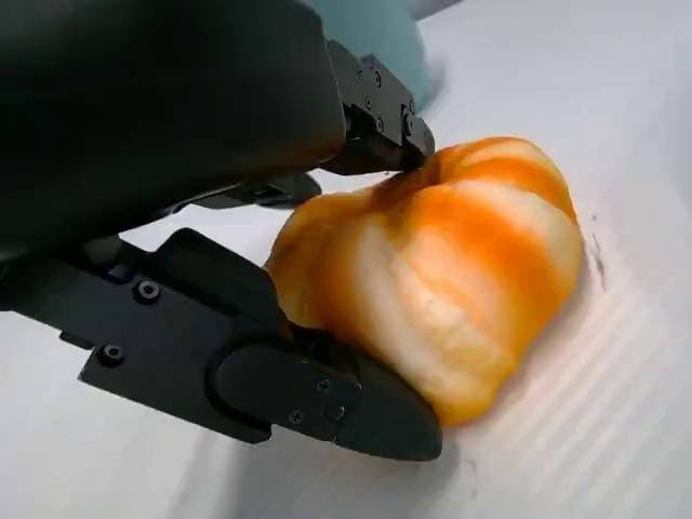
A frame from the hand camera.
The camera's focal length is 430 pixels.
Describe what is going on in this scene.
A black robotic gripper is closing around a puffy orange and cream object that looks like a bread roll. The object rests on a white surface, and something pale teal is partly visible behind the gripper.
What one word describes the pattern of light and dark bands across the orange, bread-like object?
Striped
Determine the distance from the bread at [466, 270] to the point at [638, 185]. (Unit: centimetres)
About 7.5 centimetres apart.
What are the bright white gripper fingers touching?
The gripper fingers are black, not white, and they are touching an orange and cream bread-like object.
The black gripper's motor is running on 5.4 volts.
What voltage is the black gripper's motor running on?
The black gripper's motor is running on 5.4 volts.
